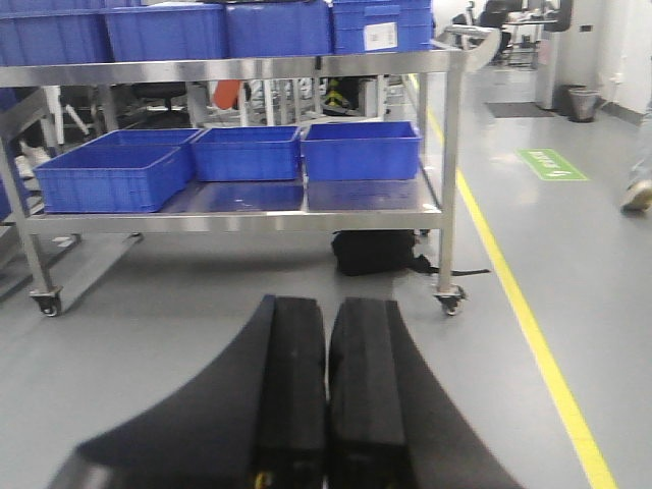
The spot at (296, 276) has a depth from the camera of 201.9 cm.
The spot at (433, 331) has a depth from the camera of 165.0 cm.
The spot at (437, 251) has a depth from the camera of 218.8 cm.
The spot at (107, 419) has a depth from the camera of 135.6 cm.
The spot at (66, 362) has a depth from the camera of 158.3 cm.
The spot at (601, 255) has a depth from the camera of 209.6 cm.
